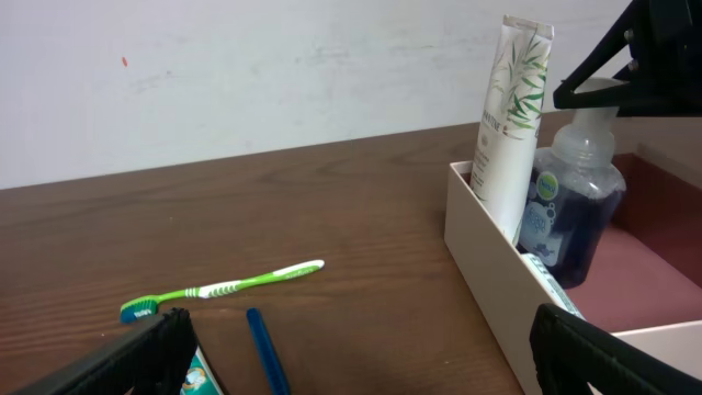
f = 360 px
1. How far ahead, along the approach direction, is the toothbrush at (139,307) from the gripper fingers, in centimetres? No need to be exact.
17 centimeters
2. How much does the wrist need to advance for the fingertips to be even with the white plastic tube at (502,159), in centimetres? No need to be exact.
18 centimeters
3. how much to nudge the hand left or right for the white plastic tube at (502,159)
In centimetres, please. No need to be exact.
11 centimeters to the right
